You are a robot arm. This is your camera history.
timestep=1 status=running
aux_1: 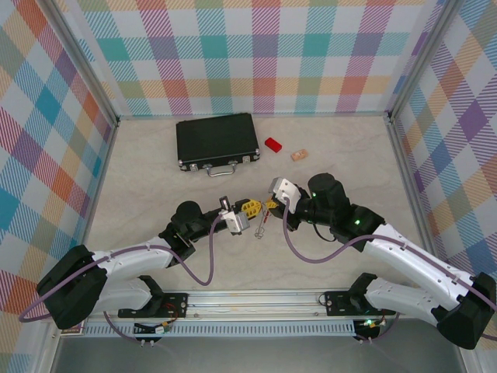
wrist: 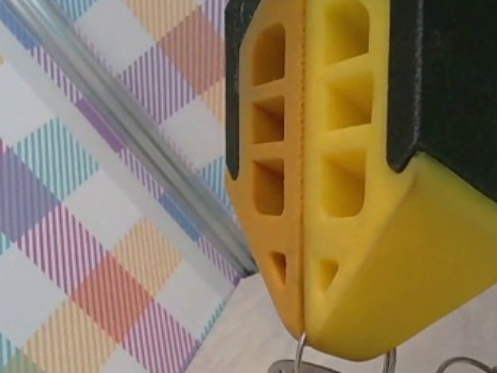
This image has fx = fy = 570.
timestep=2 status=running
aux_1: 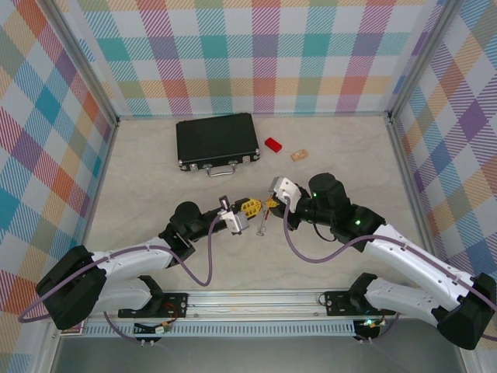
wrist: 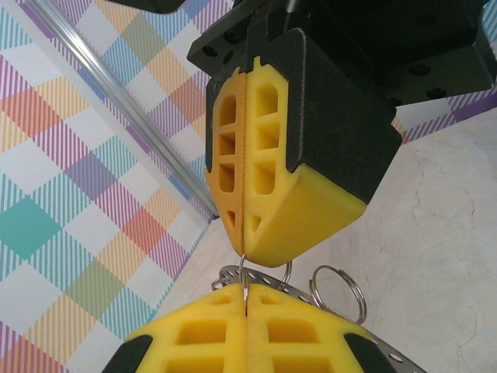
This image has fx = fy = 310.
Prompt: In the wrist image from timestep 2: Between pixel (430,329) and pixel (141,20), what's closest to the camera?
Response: Pixel (430,329).

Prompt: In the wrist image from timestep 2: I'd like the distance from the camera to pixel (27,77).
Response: Around 26.0in.

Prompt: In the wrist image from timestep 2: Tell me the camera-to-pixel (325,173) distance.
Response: Around 3.4in.

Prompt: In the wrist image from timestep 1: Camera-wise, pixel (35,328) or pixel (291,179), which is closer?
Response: Pixel (291,179).

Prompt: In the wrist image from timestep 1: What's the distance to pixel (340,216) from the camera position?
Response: Around 3.6in.

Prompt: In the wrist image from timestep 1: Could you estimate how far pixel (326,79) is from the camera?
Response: Around 3.6in.

